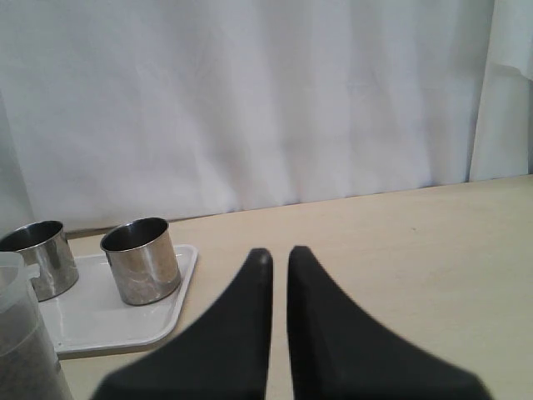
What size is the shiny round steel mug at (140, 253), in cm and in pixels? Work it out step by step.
Physical span ≈ 10.9 cm
Endpoints: (129, 223), (158, 299)
Span in pixels = √((158 - 129)² + (299 - 223)²) = 81 px
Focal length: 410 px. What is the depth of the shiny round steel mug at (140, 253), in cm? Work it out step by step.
Distance from the camera = focal length · physical span / span in pixels = 410 · 10.9 / 81 = 55.2 cm
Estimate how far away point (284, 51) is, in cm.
63.4
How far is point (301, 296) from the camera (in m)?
0.087
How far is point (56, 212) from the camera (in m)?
0.704
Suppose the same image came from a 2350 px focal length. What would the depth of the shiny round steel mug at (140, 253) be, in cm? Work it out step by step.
Distance from the camera = focal length · physical span / span in pixels = 2350 · 10.9 / 81 = 316.2 cm
